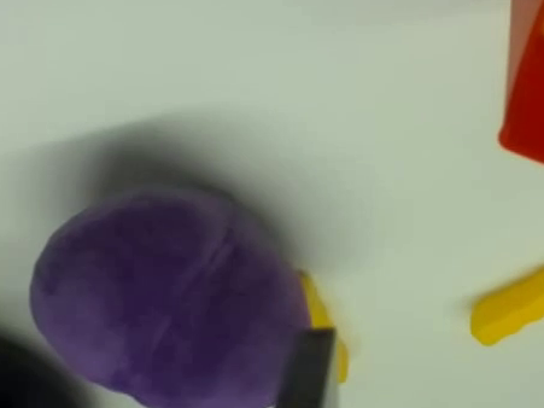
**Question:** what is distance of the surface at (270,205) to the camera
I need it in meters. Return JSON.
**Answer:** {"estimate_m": 0.301}

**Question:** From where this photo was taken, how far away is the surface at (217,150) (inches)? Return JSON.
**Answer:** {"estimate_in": 11.3}

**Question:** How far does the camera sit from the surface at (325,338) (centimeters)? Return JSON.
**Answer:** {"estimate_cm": 14.8}

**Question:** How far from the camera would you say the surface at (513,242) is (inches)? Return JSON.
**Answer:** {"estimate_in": 11.7}

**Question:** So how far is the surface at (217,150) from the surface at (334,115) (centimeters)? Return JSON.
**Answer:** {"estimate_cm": 4.1}

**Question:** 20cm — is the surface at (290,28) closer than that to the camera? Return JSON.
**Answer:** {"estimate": false}

